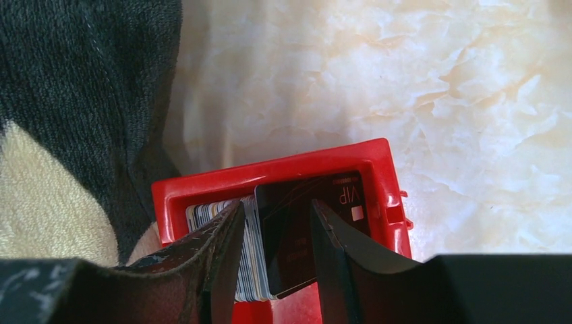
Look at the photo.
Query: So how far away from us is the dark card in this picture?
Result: ~5.6 inches.
